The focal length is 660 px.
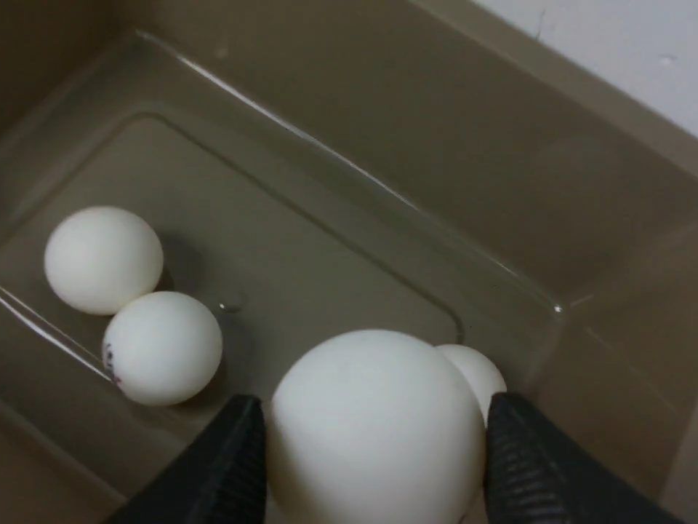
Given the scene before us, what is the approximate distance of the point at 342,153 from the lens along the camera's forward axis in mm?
305

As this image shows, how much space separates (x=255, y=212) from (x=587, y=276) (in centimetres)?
14.4

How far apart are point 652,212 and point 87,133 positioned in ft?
0.768

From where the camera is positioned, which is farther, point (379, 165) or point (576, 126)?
point (379, 165)

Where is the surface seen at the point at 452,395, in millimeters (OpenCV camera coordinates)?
(17, 22, 109)

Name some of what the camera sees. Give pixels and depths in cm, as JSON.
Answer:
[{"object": "small cream-white table tennis ball", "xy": [374, 445], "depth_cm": 10.0}]

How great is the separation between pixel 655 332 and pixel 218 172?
189mm

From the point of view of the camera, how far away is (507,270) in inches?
11.52

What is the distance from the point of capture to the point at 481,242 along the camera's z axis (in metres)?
0.294

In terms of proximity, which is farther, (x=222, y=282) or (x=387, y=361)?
(x=222, y=282)

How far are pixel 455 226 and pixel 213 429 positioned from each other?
0.212 meters

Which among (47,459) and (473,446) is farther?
(47,459)

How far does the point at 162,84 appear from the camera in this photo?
1.021 feet

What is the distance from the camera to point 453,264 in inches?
11.53

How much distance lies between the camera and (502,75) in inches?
9.00

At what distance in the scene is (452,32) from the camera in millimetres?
228

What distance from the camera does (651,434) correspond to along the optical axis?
198mm

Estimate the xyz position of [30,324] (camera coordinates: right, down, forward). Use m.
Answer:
(-0.122, 0.024, 0.256)
